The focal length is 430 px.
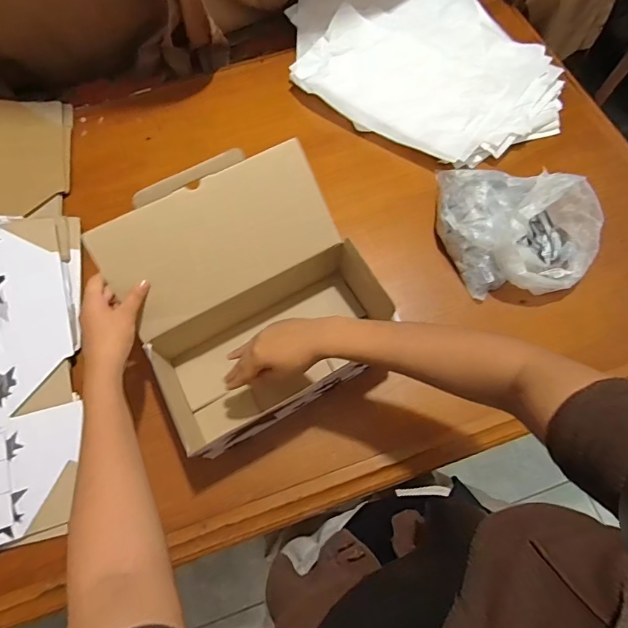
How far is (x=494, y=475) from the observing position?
125.5 centimetres

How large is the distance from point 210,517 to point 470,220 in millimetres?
522

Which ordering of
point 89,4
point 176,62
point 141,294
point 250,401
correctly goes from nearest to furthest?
point 141,294 → point 250,401 → point 89,4 → point 176,62

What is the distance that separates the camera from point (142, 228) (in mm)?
500

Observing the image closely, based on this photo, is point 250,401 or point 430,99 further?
point 430,99

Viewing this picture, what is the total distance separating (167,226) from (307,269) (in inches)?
7.43

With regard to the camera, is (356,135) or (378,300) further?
(356,135)

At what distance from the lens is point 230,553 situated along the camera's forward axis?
1.149 meters

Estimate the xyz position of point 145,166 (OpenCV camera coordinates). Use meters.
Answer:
(-0.295, -0.260, 0.726)

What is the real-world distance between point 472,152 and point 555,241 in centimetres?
18.8

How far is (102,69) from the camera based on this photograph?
95.5cm

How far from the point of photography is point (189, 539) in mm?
550

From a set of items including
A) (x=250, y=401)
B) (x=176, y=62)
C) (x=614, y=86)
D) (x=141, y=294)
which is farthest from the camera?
(x=614, y=86)

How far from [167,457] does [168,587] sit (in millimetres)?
258

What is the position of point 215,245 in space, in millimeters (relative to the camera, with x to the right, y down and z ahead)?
(-124, -87, 528)

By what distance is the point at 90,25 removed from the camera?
71.3cm

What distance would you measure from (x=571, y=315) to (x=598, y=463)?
44.9 cm

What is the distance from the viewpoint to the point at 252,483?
573mm

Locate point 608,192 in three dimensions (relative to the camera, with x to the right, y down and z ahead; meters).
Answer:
(0.484, -0.205, 0.713)

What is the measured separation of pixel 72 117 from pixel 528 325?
2.837ft

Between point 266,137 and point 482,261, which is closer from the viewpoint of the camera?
point 482,261

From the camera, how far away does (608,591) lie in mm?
208

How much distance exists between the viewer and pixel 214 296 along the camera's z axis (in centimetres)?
54.3
